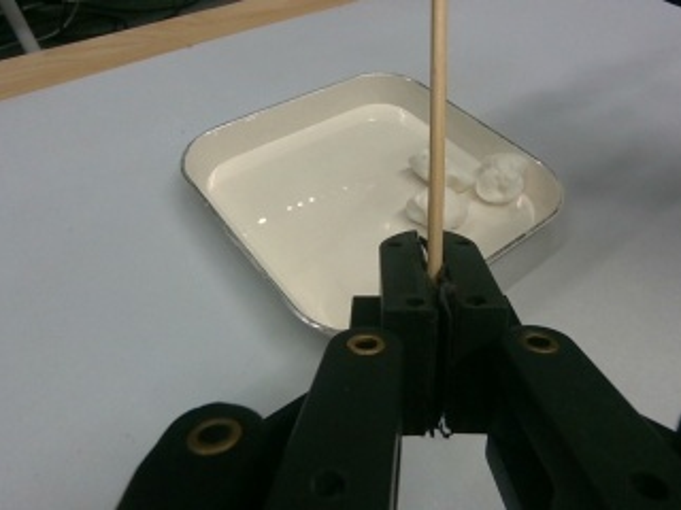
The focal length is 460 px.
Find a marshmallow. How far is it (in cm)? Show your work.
Location: (499, 185)
Endpoints: (479, 171), (521, 184)
Size in pixels = √((521 - 479)² + (184 - 171)²) = 44 px
Physical size ≈ 2.3 cm
Distance = focal length × physical size / size in pixels = 460 × 2.3 / 44 = 24.0 cm
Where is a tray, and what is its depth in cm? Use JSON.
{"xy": [296, 171], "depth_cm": 25.2}
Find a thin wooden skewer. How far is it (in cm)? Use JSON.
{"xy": [435, 251], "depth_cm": 9.3}
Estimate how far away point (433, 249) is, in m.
0.093
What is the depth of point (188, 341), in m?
0.186
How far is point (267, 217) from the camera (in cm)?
22.8
